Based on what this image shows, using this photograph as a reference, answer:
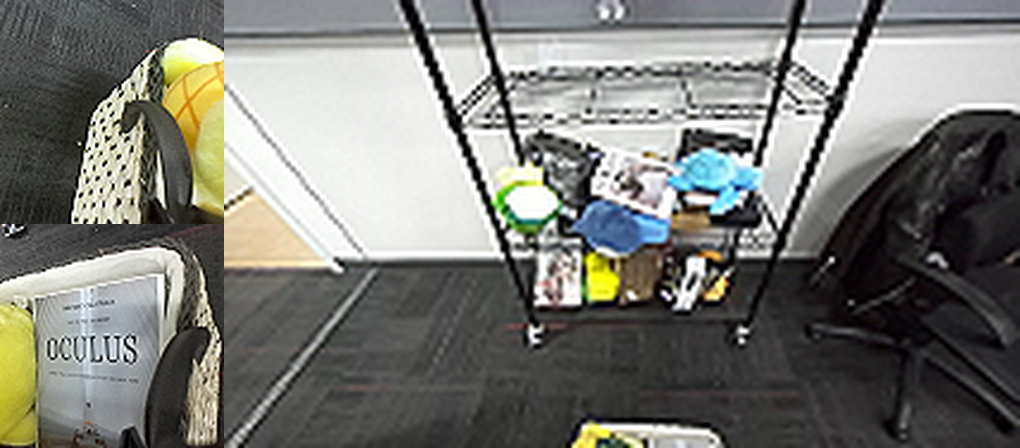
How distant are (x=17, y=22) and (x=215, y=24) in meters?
0.652

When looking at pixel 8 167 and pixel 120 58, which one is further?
pixel 120 58

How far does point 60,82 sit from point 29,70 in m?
0.067

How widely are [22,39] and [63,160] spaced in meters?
0.273

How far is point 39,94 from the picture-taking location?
46.4 cm

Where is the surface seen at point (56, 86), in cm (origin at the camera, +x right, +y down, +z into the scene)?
(-12.2, -5.5, 48.1)

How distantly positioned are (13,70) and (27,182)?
0.227 metres

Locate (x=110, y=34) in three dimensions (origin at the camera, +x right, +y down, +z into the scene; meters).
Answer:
(-0.002, -0.202, 0.565)

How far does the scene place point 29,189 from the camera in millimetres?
423

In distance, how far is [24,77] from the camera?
458mm

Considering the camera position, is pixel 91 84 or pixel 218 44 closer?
pixel 91 84

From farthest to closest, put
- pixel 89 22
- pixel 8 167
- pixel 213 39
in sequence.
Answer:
pixel 213 39, pixel 89 22, pixel 8 167

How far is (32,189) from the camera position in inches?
16.70

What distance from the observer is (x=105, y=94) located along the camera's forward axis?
52.6cm

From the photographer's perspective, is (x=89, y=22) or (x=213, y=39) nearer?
(x=89, y=22)

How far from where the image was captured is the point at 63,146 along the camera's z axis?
46.3cm

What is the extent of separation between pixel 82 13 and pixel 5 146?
1.174 feet

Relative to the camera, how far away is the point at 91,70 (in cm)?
52.4

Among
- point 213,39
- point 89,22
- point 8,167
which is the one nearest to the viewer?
point 8,167

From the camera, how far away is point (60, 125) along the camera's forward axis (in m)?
0.470

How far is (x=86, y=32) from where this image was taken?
537 millimetres

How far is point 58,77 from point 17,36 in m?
0.115

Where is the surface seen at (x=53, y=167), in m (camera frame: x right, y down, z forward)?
(-0.120, 0.116, 0.447)
